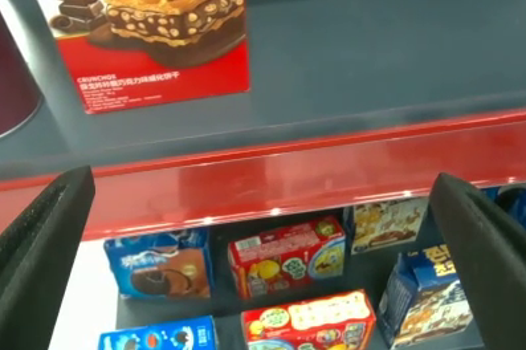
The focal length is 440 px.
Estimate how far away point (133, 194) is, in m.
0.21
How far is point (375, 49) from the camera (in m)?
0.25
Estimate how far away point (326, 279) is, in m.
0.55
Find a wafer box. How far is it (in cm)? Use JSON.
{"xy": [146, 20], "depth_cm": 19.4}
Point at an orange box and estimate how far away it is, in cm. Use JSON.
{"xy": [297, 332], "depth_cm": 44.9}
